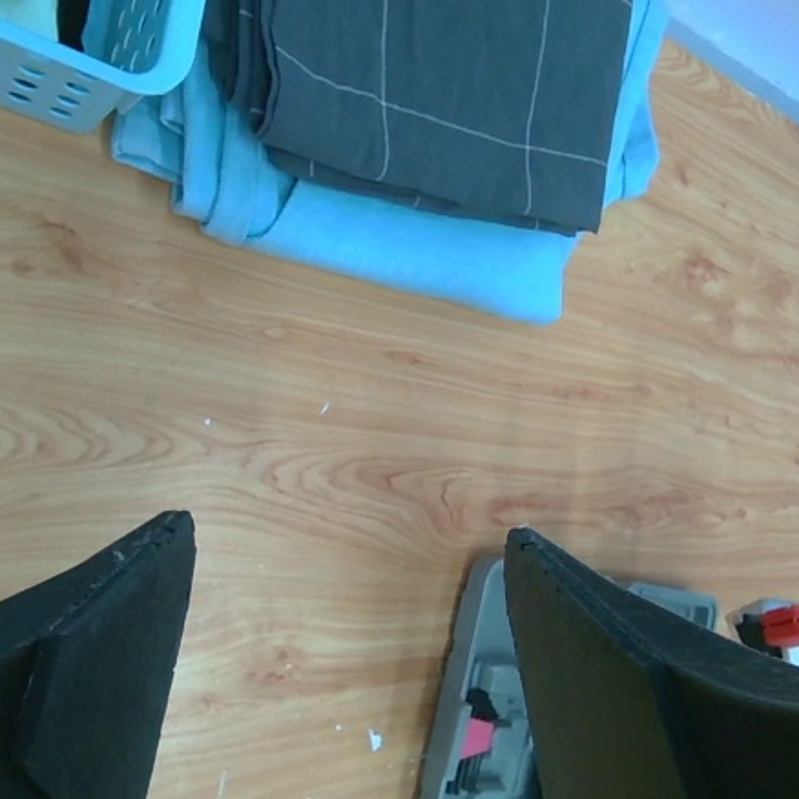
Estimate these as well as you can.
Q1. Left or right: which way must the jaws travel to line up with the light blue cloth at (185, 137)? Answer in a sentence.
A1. To center on the light blue cloth at (185, 137), the arm must translate left.

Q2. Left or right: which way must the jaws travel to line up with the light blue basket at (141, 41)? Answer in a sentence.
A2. To center on the light blue basket at (141, 41), the arm must translate left.

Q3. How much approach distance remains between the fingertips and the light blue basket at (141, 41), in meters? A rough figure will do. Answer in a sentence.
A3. Ignoring sideways offset, the light blue basket at (141, 41) is ahead of the fingertips along the tool axis by 0.19 m.

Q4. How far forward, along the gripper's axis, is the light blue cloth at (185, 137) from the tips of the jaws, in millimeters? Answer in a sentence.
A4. Along where the gripper points, the separation between its tips and the light blue cloth at (185, 137) is 201 mm.

